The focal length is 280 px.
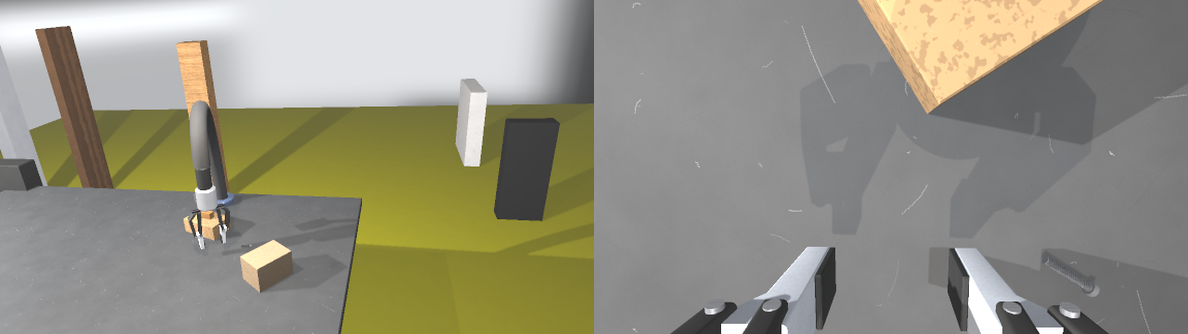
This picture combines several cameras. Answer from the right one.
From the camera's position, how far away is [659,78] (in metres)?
0.144

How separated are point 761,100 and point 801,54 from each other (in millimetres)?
32

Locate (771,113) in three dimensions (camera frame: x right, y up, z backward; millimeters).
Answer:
(-62, 28, -144)

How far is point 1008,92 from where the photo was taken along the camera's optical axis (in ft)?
0.456

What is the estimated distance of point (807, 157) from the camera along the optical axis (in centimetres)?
14.6

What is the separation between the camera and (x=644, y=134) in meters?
0.148

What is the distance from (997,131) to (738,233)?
15.0 cm

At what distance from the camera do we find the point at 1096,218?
0.145 meters

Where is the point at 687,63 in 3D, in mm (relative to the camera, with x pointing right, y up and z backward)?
(-105, 53, -143)

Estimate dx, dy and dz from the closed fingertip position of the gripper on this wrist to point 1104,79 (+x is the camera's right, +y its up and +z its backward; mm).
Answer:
(105, 87, -19)

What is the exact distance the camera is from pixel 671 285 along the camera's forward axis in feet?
0.517

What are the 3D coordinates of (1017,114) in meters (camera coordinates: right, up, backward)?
(0.064, 0.027, -0.140)

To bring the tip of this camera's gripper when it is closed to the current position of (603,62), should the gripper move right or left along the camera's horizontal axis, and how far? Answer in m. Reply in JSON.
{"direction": "left", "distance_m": 0.150}

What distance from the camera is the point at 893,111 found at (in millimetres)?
142

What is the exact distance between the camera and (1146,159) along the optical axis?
14.0 cm

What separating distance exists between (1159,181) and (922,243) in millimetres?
125

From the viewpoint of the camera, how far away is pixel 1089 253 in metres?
0.147

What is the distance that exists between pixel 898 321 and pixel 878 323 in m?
0.012

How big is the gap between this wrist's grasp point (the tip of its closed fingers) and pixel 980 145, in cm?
7.6

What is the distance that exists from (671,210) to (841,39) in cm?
13.1

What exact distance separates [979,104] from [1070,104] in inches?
1.78
